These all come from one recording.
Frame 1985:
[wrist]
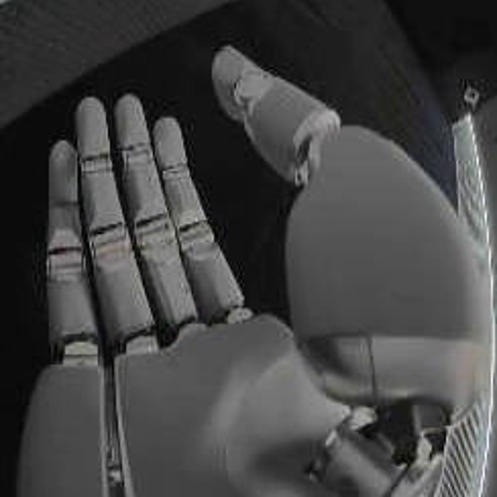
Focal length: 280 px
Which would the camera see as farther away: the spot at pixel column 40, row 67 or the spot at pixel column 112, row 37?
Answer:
The spot at pixel column 112, row 37, it's more distant.
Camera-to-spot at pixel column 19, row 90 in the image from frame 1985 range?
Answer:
Looks like 17.2 cm.
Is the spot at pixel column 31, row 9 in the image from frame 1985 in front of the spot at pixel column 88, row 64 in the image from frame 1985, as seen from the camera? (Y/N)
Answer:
Y.
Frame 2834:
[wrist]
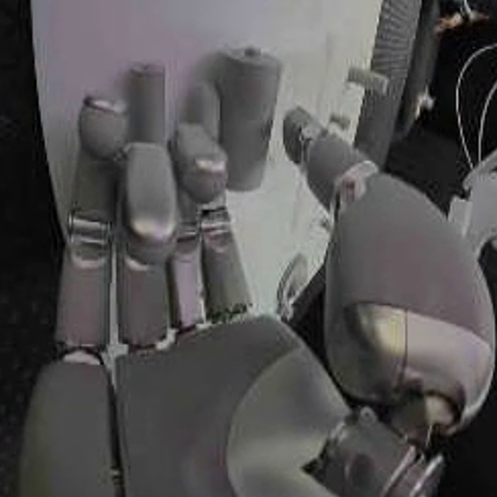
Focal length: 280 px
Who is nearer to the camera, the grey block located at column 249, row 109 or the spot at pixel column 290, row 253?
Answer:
That's the grey block located at column 249, row 109.
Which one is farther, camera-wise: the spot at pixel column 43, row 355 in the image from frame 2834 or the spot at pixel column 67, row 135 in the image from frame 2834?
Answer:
The spot at pixel column 43, row 355 in the image from frame 2834 is further away.
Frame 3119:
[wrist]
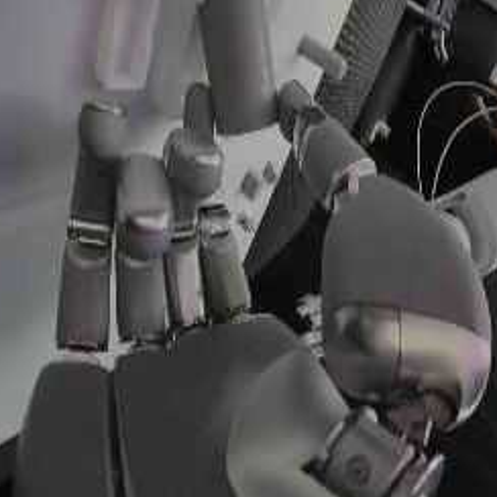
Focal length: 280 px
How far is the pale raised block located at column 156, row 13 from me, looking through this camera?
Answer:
Maybe 9.0 cm.
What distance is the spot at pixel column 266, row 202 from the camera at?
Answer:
Around 38.8 cm.
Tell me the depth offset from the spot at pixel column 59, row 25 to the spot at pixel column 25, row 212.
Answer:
3.4 cm more distance.
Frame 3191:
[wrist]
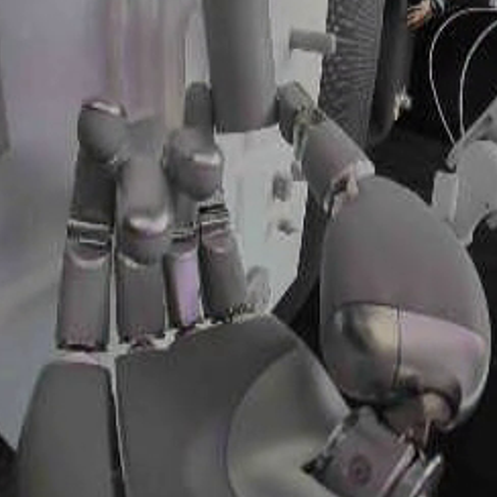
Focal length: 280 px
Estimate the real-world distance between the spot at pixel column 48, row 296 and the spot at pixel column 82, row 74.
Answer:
Looks like 9.3 cm.
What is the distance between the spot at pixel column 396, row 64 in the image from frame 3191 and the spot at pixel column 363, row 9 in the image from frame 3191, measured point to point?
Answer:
My estimate is 88.4 cm.
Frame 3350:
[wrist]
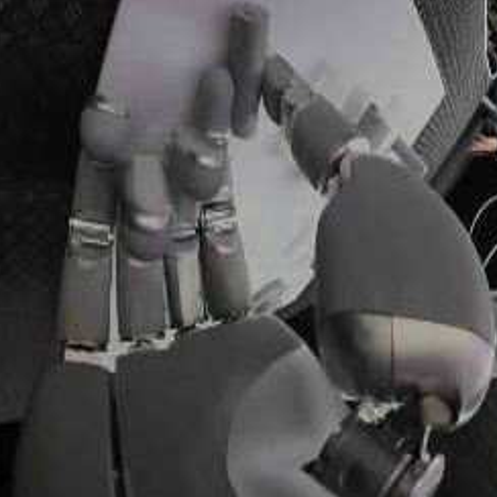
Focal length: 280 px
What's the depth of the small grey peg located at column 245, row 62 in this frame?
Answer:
The small grey peg located at column 245, row 62 sits about 9.9 cm away.
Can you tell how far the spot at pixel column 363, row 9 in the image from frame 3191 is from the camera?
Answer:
About 37.7 cm.
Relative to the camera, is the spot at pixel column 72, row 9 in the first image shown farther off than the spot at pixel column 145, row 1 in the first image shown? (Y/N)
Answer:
N.
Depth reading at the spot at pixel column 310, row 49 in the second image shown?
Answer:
Maybe 18.9 cm.
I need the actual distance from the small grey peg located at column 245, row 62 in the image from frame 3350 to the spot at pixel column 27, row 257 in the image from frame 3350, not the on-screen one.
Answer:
Just about 14.1 cm.
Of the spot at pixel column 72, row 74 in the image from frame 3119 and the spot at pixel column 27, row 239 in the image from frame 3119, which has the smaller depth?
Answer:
Pretty sure it's the spot at pixel column 72, row 74 in the image from frame 3119.
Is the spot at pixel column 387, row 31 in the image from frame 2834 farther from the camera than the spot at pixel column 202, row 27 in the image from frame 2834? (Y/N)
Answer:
Y.
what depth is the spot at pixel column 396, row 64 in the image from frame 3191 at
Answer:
Approximately 103.3 cm.
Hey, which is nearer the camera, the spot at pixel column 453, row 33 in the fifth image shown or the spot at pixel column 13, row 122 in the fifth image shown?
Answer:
That's the spot at pixel column 13, row 122 in the fifth image shown.
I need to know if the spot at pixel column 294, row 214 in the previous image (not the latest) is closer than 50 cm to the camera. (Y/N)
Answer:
Y.
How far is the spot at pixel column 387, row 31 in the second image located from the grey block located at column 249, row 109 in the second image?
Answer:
Straight line: 37.9 cm.
